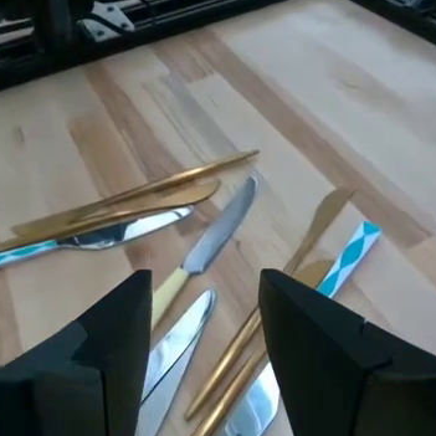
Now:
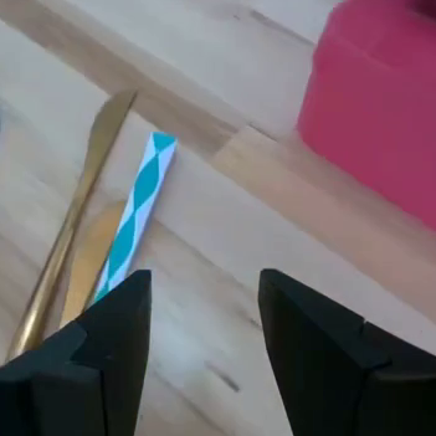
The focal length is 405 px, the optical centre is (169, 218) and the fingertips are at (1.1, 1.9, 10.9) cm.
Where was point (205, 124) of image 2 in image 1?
[406, 224]
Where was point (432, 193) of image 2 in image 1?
out of view
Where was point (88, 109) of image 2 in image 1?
[318, 194]
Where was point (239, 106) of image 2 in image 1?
out of view
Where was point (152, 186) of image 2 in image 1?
[355, 257]
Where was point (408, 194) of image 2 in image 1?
out of view
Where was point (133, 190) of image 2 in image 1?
[341, 256]
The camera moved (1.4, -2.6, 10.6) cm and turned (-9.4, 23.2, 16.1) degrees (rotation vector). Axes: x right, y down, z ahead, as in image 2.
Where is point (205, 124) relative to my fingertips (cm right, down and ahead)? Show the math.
Match in image 1: (406, 224)
Lens distortion: small
With the camera's turn undone = (406, 224) rotated by (9.4, -23.2, -16.1) degrees = (209, 123)
Shift in x = 209 - 205 = 4 px, too small to triangulate
Depth by eye ~ 23.1 cm
Right of the camera = (x - centre x) * depth / focal length = (205 - 169) * 23.1 / 405 = 2.1 cm
Down from the camera = (y - centre y) * depth / focal length = (124 - 218) * 23.1 / 405 = -5.4 cm
Offset = (right, down, depth) - fingertips = (2.1, -5.4, 23.1) - (1.1, 1.9, 10.9) = (1.0, -7.3, 12.2) cm
Between the fingers? no
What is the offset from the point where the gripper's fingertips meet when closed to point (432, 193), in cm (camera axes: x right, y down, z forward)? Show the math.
Match in image 1: out of view, so can't triangulate
Depth by eye ~ 19.5 cm
Right of the camera ~ 12.9 cm
Down from the camera ~ -1.2 cm
Offset = (right, down, depth) - fingertips = (12.9, -1.2, 19.5) - (1.1, 1.9, 10.9) = (11.8, -3.1, 8.6) cm
Between the fingers? no
